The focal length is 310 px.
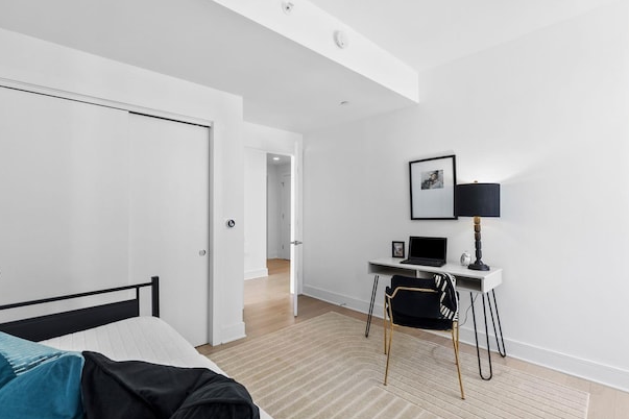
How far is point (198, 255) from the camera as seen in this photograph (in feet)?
9.23

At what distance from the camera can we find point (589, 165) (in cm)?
228

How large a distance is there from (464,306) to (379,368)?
110 centimetres

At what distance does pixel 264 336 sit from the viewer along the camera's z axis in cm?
300

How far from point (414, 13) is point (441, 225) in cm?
185

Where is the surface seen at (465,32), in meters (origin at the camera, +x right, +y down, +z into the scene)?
(1.22, -1.43, 2.55)

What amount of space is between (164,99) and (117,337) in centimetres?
185

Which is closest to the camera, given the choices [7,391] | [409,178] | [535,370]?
[7,391]

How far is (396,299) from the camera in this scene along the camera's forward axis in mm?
2244

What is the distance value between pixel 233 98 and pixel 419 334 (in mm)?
2935

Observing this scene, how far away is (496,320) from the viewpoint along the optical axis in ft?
8.91

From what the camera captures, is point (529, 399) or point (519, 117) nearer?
point (529, 399)

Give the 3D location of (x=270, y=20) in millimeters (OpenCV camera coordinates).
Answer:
(-269, -1153, 1906)

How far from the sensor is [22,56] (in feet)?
6.41

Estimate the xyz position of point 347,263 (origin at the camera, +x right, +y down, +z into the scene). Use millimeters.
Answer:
(425, 692, 3988)

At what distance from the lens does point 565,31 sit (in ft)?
7.83

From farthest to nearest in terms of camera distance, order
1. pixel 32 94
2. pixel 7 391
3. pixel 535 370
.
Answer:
pixel 535 370, pixel 32 94, pixel 7 391

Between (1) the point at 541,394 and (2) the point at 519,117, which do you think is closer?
(1) the point at 541,394

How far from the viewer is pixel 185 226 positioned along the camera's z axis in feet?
8.94

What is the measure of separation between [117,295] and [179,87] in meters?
1.77

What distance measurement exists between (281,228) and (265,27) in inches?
233

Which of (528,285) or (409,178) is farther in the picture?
(409,178)

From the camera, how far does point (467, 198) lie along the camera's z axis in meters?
2.53
